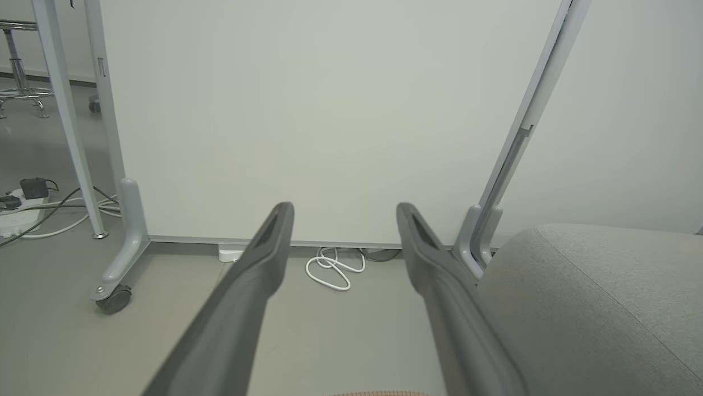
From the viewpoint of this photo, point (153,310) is 25 inches away.
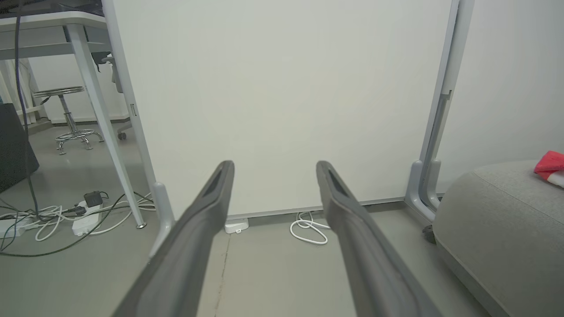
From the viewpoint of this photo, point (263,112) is 27 inches away.
